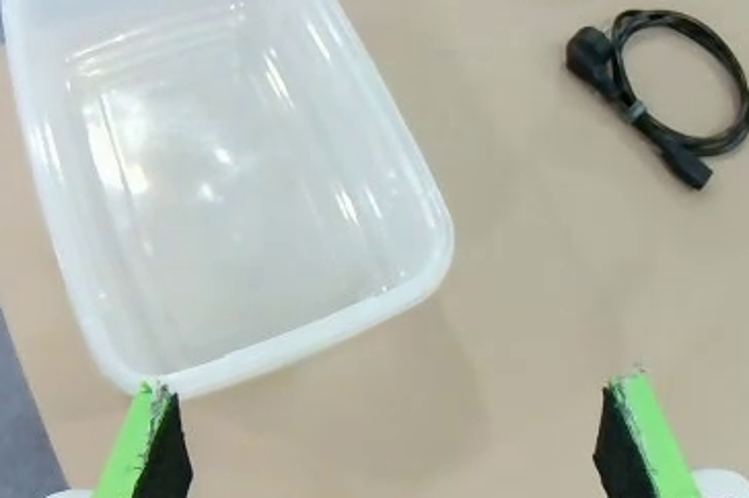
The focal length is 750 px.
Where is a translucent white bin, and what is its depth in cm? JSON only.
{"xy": [245, 212], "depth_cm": 51.5}
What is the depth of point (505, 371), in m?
0.500
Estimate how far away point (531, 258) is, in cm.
54.3
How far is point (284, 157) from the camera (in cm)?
54.0
